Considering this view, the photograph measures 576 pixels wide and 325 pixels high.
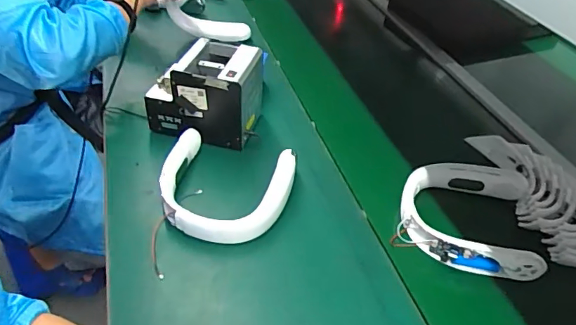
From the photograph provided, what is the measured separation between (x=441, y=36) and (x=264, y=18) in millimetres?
557

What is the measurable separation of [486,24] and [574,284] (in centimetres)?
89.2

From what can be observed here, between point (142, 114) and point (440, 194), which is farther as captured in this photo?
point (142, 114)

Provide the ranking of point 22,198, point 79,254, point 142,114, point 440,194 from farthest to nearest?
point 79,254 > point 22,198 > point 142,114 > point 440,194

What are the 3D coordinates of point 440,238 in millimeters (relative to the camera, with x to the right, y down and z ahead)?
(226, 113, 675)

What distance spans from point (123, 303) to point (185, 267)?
0.300 ft

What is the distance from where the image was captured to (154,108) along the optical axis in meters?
0.82

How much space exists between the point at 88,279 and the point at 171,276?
84.8 centimetres

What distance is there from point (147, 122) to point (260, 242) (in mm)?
360

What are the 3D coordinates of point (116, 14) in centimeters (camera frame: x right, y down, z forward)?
(-30.3, -26.1, 80.2)

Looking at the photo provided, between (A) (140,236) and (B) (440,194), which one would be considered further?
(B) (440,194)

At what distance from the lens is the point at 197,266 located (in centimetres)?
64.2

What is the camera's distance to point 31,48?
0.70m

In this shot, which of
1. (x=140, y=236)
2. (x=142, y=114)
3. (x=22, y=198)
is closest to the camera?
(x=140, y=236)

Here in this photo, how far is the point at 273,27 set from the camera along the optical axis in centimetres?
126.7

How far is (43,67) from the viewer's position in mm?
718

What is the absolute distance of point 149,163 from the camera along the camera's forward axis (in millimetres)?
793

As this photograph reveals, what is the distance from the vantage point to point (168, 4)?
43.17 inches

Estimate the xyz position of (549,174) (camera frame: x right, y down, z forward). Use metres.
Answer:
(0.463, 0.021, 0.805)

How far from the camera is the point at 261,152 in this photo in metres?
0.85

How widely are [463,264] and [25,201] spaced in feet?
2.99

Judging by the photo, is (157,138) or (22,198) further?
(22,198)

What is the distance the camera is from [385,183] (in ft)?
3.05
